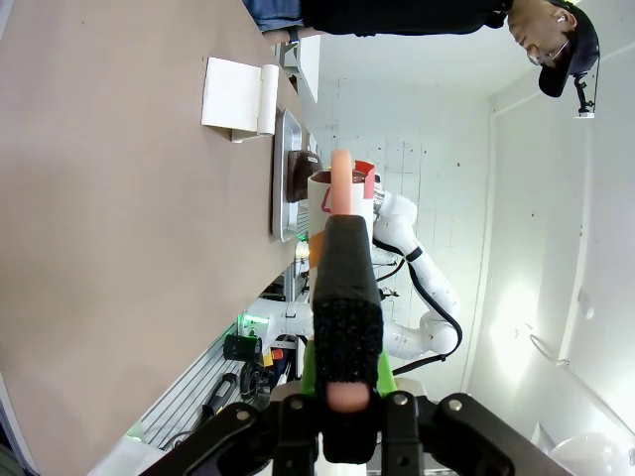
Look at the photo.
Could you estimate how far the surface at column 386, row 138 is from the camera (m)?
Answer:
The surface at column 386, row 138 sits about 3.888 m away.
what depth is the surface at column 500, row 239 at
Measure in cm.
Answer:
Depth: 340.1 cm.
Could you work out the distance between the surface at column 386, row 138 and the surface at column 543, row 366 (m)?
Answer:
Just about 2.833 m.
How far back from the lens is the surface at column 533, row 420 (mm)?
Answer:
That's 2226 mm.
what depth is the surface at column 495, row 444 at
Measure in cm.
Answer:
The depth is 7.4 cm.
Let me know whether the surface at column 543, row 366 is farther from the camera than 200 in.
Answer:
nope
